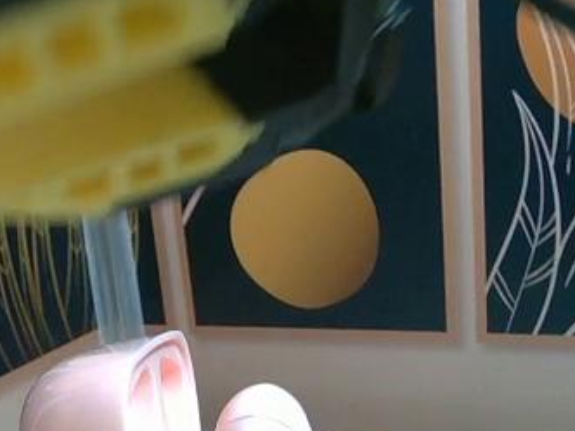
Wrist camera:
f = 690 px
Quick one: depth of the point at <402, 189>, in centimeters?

73.3 centimeters.

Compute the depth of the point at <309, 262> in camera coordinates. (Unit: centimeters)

78.3 centimeters.

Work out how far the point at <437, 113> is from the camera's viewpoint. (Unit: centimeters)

70.9 centimeters.

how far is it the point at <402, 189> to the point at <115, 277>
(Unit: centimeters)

37.5 centimeters.

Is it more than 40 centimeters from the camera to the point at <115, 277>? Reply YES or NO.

YES.

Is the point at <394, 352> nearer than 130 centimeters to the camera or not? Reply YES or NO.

YES.

